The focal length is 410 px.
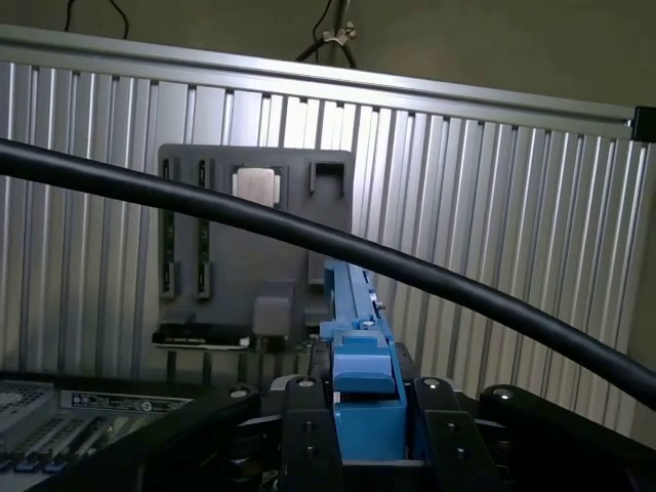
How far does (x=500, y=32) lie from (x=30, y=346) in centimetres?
153.8

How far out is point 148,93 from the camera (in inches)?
16.58

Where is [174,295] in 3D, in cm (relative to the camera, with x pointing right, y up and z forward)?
(-16.0, -4.7, 42.1)

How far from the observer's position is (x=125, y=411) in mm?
426

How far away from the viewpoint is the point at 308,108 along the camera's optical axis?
436mm

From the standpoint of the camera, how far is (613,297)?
478mm

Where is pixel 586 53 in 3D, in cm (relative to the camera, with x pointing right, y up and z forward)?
(88.9, 67.5, 136.8)

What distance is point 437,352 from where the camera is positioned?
468 millimetres

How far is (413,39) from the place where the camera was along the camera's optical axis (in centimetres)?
132.1

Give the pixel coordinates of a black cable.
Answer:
(452,282)

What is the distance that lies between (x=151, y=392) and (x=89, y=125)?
291mm

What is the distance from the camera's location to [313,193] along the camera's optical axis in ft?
1.401

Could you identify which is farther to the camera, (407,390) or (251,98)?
(251,98)

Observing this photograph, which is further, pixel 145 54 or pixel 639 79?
pixel 639 79

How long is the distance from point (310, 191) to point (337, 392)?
1.082ft

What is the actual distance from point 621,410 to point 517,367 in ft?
0.480

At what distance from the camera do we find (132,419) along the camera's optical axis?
0.418 meters

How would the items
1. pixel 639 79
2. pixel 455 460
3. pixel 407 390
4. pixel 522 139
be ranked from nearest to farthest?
pixel 455 460 → pixel 407 390 → pixel 522 139 → pixel 639 79
